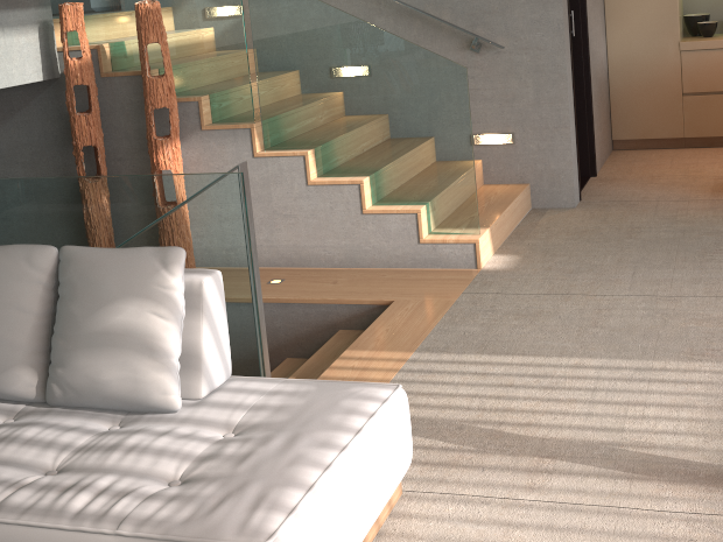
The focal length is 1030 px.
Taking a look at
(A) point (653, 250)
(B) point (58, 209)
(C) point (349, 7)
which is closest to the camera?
(B) point (58, 209)

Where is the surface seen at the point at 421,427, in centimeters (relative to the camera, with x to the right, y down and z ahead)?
(22, 56, 387)

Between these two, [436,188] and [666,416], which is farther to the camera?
[436,188]

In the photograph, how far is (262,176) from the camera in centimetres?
603

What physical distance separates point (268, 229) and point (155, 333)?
295 centimetres

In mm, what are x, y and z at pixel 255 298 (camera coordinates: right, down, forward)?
(-388, 99, 3881)

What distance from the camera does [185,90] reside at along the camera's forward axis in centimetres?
613

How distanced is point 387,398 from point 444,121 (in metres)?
2.74

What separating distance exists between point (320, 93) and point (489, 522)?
3.24 metres

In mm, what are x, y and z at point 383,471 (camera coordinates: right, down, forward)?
(65, 573, 3090)

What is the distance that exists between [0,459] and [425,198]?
127 inches

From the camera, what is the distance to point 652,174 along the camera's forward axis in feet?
25.1

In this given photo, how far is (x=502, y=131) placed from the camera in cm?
689

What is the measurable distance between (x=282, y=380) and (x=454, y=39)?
3978mm

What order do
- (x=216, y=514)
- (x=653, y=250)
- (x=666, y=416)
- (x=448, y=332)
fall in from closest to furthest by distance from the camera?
1. (x=216, y=514)
2. (x=666, y=416)
3. (x=448, y=332)
4. (x=653, y=250)

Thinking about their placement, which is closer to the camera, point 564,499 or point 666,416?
point 564,499

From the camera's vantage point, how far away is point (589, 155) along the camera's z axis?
7.70 m

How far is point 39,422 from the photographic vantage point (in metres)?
3.23

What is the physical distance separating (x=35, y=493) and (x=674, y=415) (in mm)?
2174

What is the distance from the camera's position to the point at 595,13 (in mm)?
7867

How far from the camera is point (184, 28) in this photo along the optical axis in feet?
19.7

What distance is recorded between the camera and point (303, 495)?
2630 millimetres

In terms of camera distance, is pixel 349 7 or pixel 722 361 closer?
pixel 722 361
